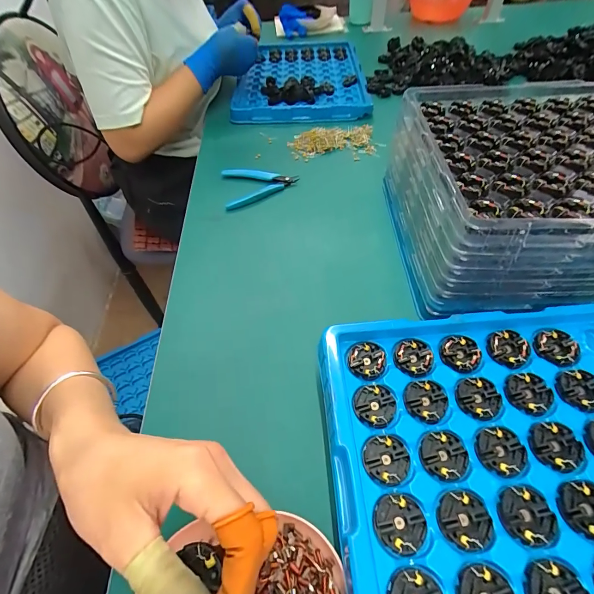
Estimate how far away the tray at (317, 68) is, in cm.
74.6
